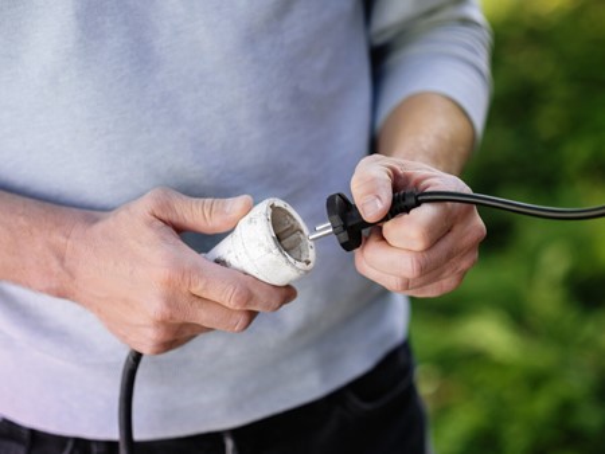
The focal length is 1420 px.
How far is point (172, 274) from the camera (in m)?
0.834
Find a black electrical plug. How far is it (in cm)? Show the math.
Location: (354, 219)
Opposite edges: (309, 235), (417, 199)
Apparent size = √((417 − 309)² + (235 − 199)²) = 114 px
Real size ≈ 6.7 cm
Depth = focal length × real size / apparent size = 1420 × 6.7 / 114 = 83.5 cm
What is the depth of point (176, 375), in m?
0.945
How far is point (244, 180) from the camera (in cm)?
92.6
